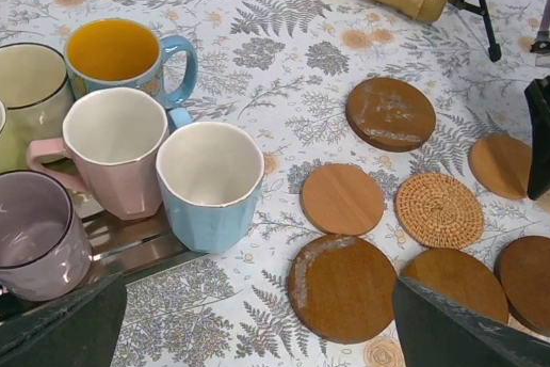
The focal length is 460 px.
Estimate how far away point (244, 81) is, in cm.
56.4
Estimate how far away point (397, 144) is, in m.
0.529
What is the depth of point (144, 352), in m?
0.403
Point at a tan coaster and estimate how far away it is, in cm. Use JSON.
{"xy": [436, 204], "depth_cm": 50.2}
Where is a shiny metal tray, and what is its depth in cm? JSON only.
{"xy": [138, 249], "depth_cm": 44.3}
